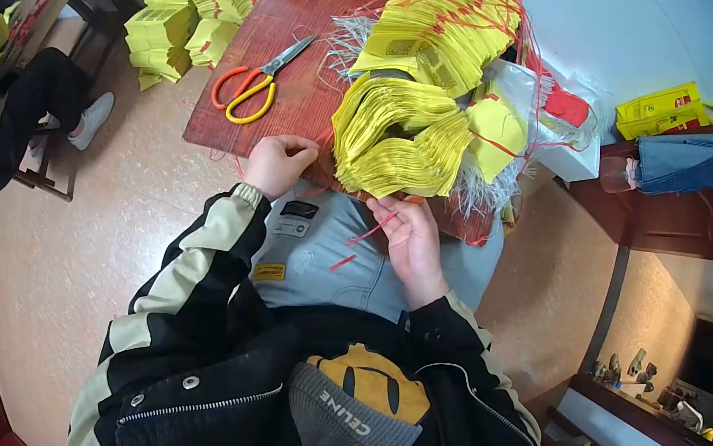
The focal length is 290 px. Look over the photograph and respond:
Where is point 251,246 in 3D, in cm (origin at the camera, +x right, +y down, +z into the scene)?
(-13.2, 2.9, 35.2)

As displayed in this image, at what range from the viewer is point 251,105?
457 millimetres

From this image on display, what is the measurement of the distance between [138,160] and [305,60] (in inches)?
29.47

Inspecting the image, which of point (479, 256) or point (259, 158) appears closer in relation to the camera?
point (259, 158)

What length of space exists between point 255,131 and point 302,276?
0.841 ft

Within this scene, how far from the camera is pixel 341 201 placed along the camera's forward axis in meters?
0.503

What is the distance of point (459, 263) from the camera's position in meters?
0.525

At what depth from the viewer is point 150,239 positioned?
81.9cm

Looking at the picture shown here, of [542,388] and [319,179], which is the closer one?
[319,179]

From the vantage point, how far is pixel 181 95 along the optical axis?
839 millimetres

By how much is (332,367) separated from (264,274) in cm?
23.3

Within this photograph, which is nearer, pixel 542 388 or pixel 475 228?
pixel 475 228

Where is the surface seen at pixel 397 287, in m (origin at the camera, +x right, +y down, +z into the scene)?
(0.071, 0.108, 0.484)

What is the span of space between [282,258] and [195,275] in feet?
0.528

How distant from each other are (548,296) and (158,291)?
1.354m

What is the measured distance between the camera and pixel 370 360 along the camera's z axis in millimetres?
301

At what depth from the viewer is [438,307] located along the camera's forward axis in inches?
15.47

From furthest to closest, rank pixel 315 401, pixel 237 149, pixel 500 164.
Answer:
1. pixel 500 164
2. pixel 237 149
3. pixel 315 401

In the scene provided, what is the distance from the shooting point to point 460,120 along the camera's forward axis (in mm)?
388

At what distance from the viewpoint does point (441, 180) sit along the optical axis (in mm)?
393

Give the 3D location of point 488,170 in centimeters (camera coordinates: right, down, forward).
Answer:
(25.6, -10.4, 52.4)

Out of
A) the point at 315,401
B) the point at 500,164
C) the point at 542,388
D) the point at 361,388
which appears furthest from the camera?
the point at 542,388

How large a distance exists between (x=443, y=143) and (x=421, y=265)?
17.2 centimetres
